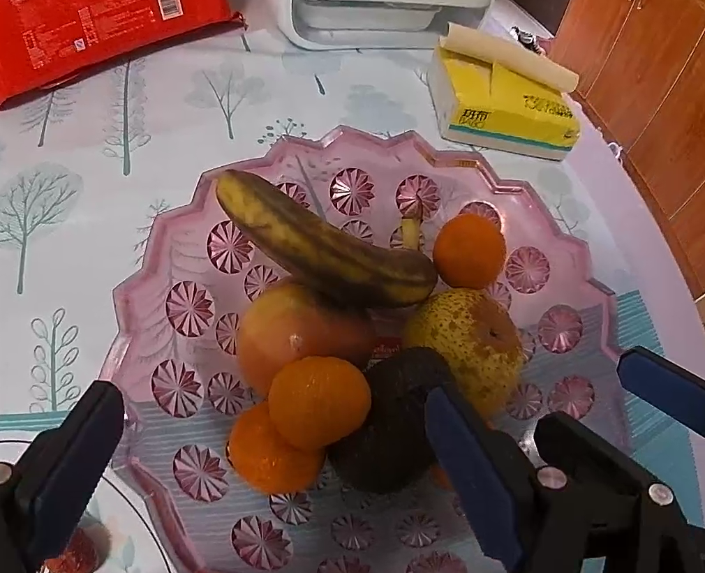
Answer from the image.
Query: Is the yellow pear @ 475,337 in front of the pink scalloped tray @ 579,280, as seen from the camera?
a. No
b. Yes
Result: b
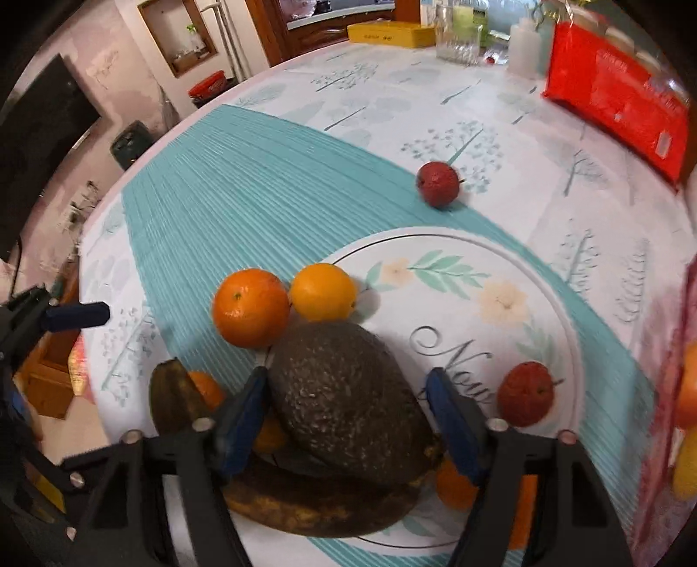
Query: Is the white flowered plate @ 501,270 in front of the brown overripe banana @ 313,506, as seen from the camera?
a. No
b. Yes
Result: a
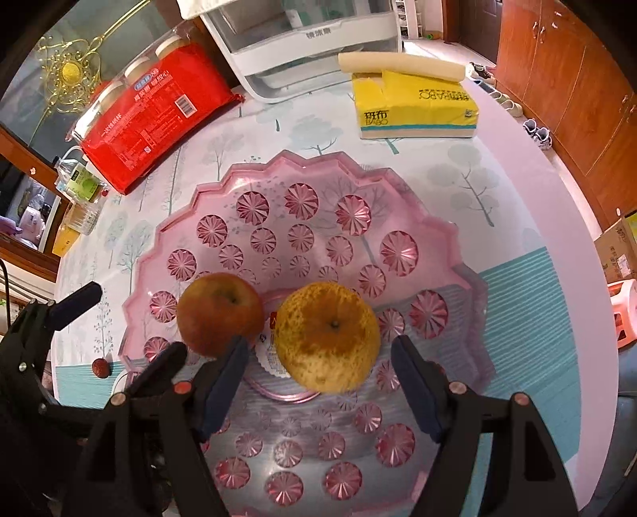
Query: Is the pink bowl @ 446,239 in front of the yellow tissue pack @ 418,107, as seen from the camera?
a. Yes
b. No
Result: a
